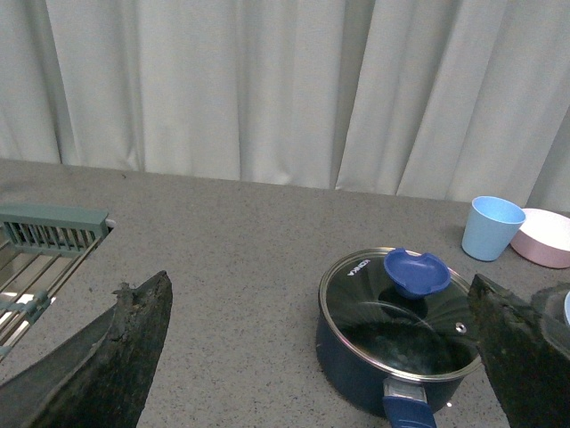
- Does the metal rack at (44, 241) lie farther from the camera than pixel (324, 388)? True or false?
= true
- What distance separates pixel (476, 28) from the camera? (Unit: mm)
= 543
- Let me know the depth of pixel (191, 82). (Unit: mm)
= 637
